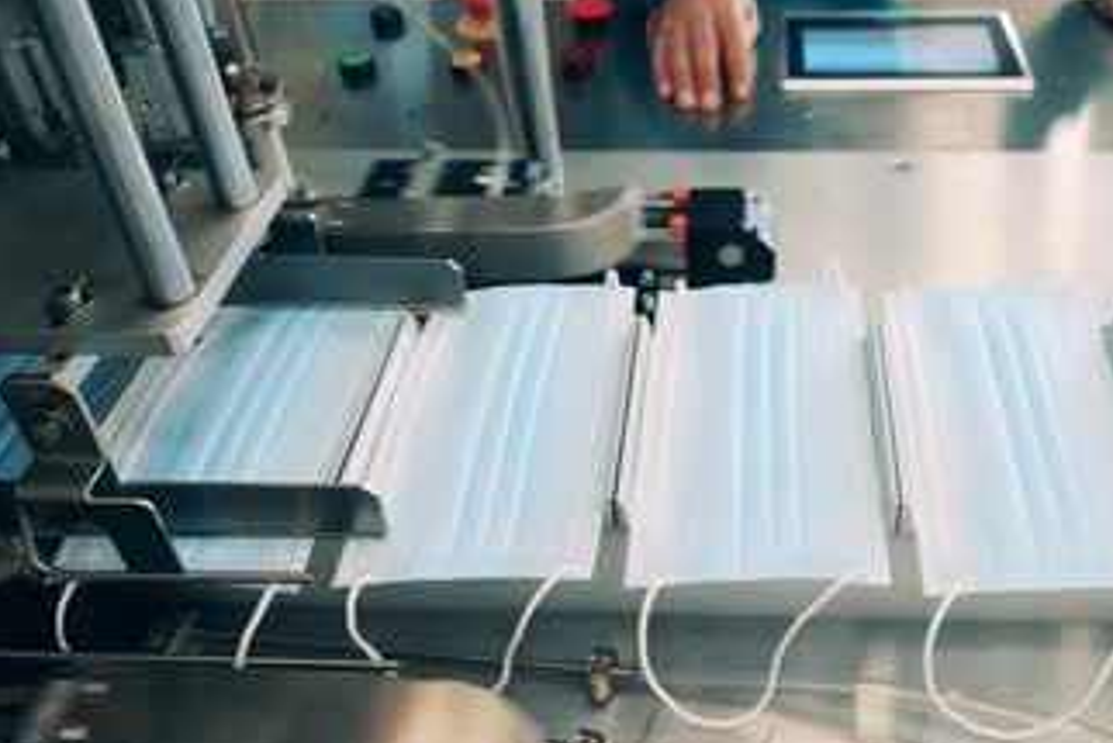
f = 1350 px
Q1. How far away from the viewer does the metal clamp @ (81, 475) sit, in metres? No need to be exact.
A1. 0.46 m

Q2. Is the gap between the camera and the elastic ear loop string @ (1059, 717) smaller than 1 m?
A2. yep

